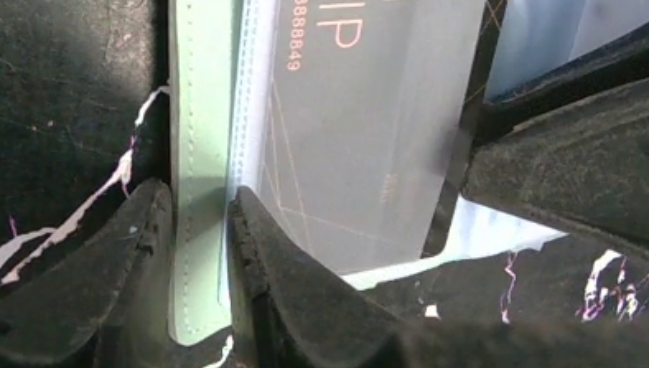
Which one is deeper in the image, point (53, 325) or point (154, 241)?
point (154, 241)
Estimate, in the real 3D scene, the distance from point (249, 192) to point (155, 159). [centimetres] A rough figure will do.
2 cm
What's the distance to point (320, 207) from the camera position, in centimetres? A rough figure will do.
17 cm
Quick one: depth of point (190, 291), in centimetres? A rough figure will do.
16 cm
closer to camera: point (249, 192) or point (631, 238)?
point (249, 192)
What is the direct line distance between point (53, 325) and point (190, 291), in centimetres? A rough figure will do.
8 cm
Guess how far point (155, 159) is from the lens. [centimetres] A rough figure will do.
14 cm
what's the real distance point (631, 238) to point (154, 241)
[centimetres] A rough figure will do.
10 cm
